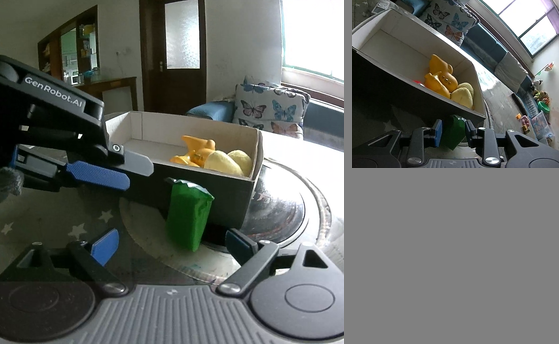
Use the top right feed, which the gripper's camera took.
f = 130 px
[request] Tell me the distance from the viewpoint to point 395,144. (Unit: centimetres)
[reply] 7.2
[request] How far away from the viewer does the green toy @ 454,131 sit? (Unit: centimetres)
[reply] 20.5
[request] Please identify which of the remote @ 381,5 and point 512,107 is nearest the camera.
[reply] remote @ 381,5
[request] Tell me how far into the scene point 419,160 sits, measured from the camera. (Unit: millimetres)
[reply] 59
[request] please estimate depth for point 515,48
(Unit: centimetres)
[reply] 261.5
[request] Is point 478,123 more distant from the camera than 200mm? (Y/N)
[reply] Y
